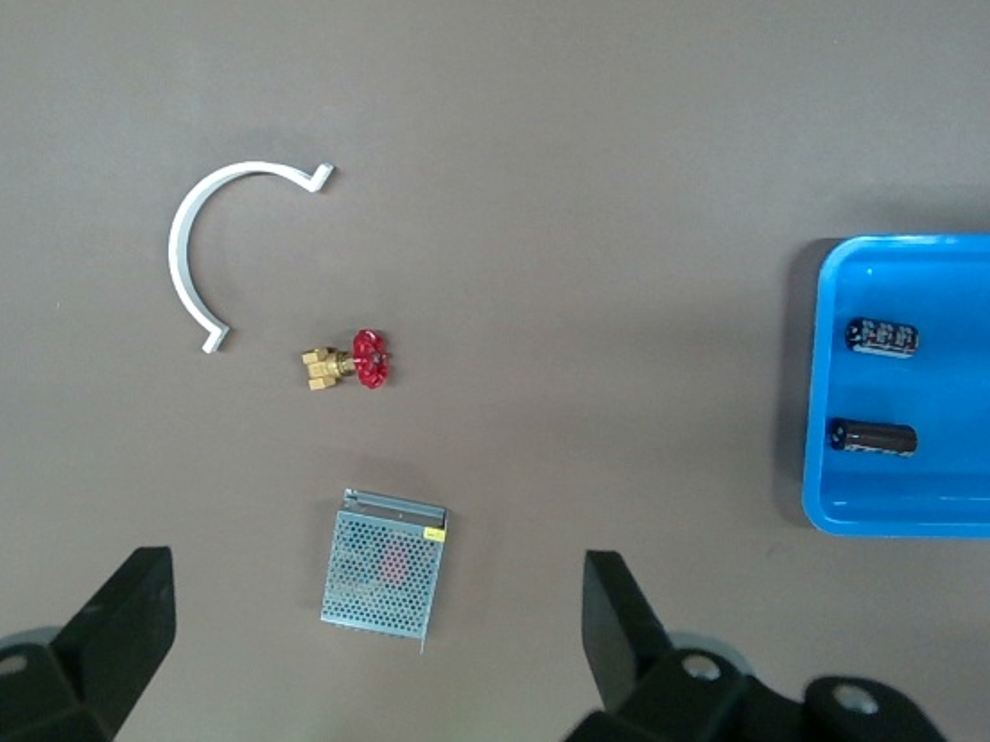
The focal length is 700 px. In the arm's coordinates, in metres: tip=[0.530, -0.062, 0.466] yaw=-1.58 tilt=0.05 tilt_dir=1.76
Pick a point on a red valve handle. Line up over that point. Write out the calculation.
Red valve handle: pixel (370, 346)
Where the gripper would land: (436, 344)
Offset right in the picture ≈ -0.056 m
Offset up in the picture ≈ 0.002 m
Picture right, in the arm's axes = (cos(yaw), sin(yaw)) = (cos(-1.58), sin(-1.58)) = (-0.009, -1.000)
Picture up, in the arm's axes = (-sin(yaw), cos(yaw)) = (1.000, -0.009)
Move = offset right · picture right + offset up · picture up = -0.056 · (-0.009, -1.000) + 0.002 · (1.000, -0.009) = (0.003, 0.056) m
Goal = tip + move = (0.530, -0.062) + (0.003, 0.056) = (0.533, -0.006) m
Distance to move = √(0.003² + 0.056²) = 0.056 m
Lined up before moving (within 0.02 m)? 0.056 ≥ 0.02, so no
